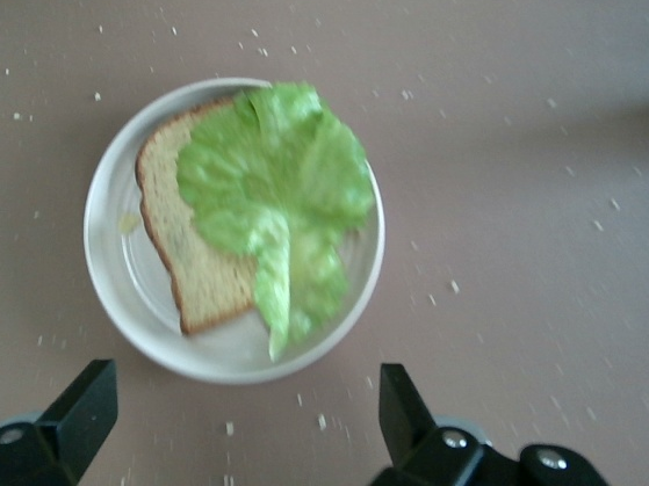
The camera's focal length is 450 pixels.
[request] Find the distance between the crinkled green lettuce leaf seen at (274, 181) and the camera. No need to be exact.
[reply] 0.29 m
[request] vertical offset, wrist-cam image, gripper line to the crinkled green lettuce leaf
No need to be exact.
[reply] up: 0.06 m
